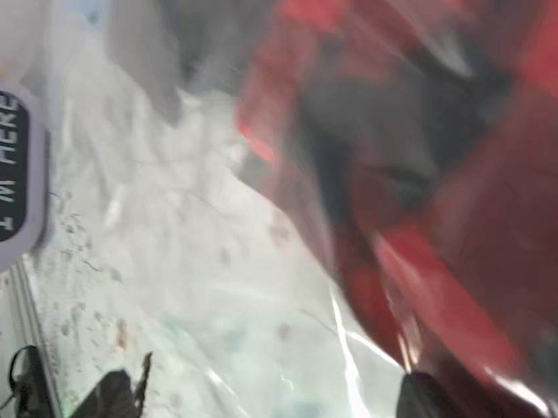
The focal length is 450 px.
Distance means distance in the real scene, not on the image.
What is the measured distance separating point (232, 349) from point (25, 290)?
1.492 feet

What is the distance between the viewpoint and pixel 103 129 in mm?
360

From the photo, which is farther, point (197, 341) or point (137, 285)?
point (137, 285)

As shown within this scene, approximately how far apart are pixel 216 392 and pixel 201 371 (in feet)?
0.050

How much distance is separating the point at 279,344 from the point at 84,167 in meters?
0.290

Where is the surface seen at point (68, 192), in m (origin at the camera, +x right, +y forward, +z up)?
(-0.206, 0.432, 0.017)

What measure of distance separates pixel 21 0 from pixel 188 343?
1.641 ft

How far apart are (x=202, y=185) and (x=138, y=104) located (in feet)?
0.357

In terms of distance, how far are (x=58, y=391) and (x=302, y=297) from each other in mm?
344

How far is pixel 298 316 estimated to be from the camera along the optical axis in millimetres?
177

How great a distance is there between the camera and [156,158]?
0.281 m

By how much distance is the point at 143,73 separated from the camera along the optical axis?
0.300 meters

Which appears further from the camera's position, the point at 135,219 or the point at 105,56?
the point at 105,56

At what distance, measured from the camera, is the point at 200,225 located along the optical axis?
235 millimetres

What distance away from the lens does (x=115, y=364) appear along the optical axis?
1.046 feet

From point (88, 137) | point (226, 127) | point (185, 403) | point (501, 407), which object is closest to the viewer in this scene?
point (501, 407)

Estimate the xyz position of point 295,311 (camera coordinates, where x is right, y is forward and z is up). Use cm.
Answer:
(0.6, 17.9, -3.6)

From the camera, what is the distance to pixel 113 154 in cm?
34.3

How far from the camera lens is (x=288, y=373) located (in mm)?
181

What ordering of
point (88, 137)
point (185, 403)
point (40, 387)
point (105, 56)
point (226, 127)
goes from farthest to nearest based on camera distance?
point (40, 387) > point (88, 137) > point (105, 56) > point (185, 403) > point (226, 127)

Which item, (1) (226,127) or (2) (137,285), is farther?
(2) (137,285)

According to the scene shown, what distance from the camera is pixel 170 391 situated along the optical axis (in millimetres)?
256

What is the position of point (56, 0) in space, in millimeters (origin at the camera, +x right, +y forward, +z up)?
(-289, 540, 252)
